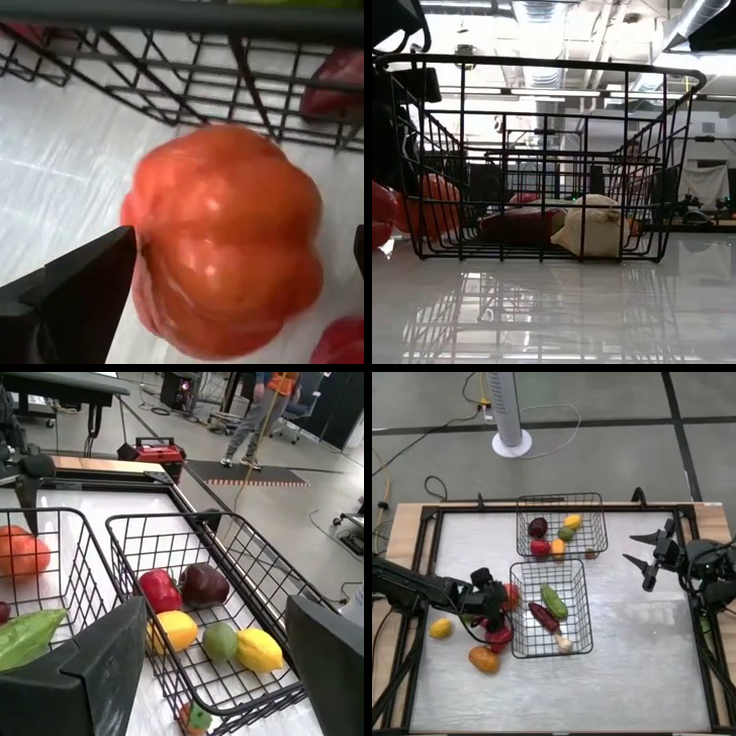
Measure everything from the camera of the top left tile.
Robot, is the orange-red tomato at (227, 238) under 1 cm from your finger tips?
No
